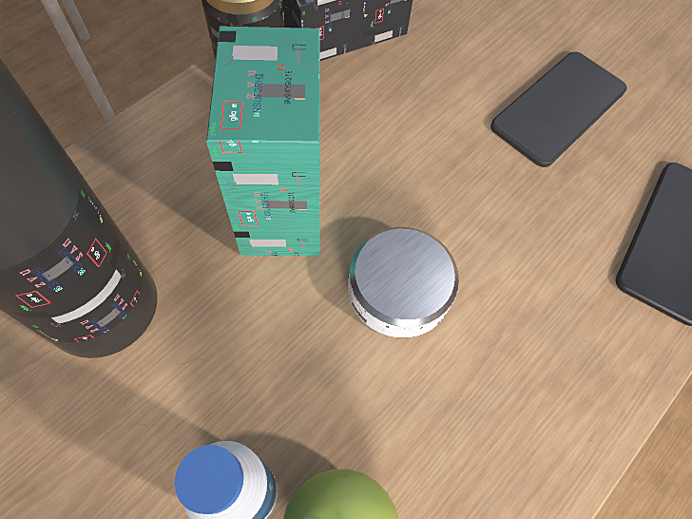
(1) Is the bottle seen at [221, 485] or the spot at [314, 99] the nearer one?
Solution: The bottle seen at [221, 485].
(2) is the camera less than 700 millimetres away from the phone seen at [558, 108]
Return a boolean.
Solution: True
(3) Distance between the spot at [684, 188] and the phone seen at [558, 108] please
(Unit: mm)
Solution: Approximately 136 millimetres.
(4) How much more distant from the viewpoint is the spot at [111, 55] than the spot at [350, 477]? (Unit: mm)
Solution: Approximately 1265 millimetres.
